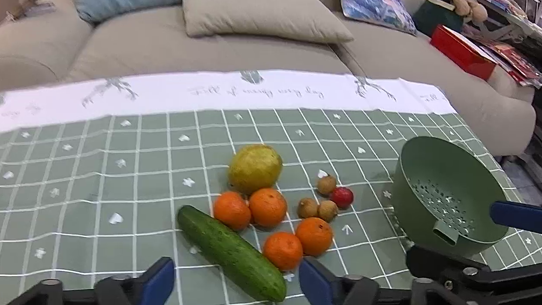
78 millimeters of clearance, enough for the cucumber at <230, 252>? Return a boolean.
true
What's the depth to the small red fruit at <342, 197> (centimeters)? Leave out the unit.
40.8
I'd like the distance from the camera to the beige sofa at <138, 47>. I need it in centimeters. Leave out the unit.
73.0
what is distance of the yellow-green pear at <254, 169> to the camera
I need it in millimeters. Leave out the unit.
383
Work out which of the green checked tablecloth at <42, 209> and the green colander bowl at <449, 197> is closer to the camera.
green checked tablecloth
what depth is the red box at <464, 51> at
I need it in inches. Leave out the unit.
34.6
